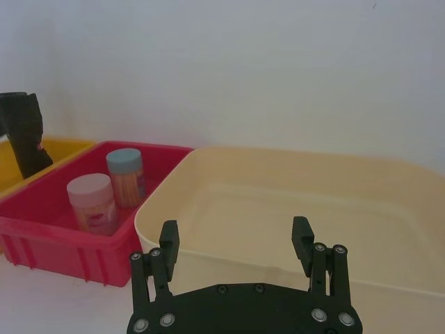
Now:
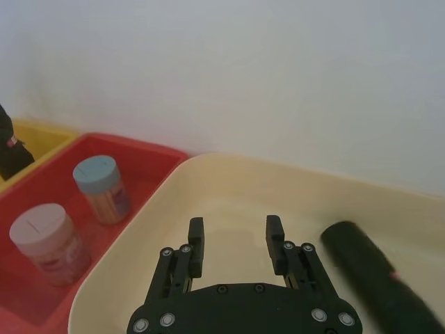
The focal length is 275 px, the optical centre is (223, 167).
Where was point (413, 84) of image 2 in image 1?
[349, 80]
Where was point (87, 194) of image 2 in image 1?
[117, 175]
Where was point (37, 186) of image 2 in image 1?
[68, 175]
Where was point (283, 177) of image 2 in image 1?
[270, 160]
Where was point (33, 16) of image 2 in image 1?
[72, 49]
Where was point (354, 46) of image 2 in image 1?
[311, 58]
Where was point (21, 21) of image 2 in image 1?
[60, 53]
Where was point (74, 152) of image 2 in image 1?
[95, 153]
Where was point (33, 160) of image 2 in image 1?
[52, 165]
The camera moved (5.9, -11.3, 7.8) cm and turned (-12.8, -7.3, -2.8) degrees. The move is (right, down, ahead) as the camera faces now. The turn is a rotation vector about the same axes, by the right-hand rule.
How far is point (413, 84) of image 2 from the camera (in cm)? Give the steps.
In image 1: (349, 80)
Lens distortion: small
Corrected for the turn = (349, 80) rotated by (12.8, 7.3, 2.8) degrees = (418, 4)
Parallax in y = 4 - 84 = -80 px
Pixels from centre = 4 - 167 = -163 px
Depth = (focal length * move down - pixels from centre * move ahead) / parallax = (275 * (-11.3) - (-163) * 7.8) / (-80) = (-3107.5 - (-1271.4)) / (-80) = -1836.1 / (-80) = 23.0 cm
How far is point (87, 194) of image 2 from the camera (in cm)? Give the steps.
In image 1: (117, 175)
Lens distortion: small
Corrected for the turn = (117, 175) rotated by (12.8, 7.3, 2.8) degrees = (155, 109)
Parallax in y = 109 - 194 = -85 px
Pixels from centre = 109 - 167 = -58 px
Depth = (focal length * move down - pixels from centre * move ahead) / parallax = (275 * (-11.3) - (-58) * 7.8) / (-85) = (-3107.5 - (-452.4)) / (-85) = -2655.1 / (-85) = 31.2 cm
